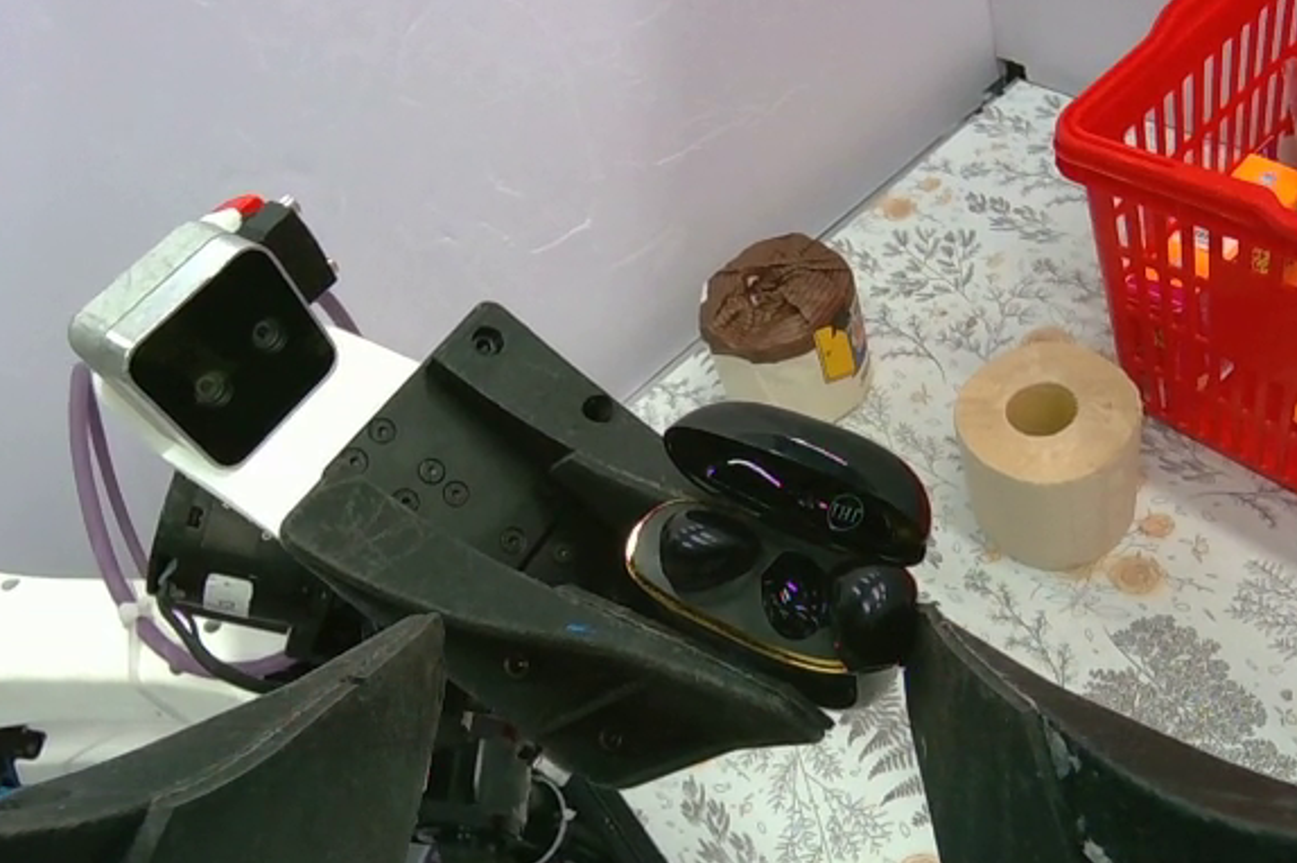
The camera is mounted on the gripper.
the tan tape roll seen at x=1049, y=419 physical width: 9.9 centimetres
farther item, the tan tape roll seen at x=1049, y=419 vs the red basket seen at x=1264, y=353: the tan tape roll
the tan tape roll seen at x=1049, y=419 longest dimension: 14.4 centimetres
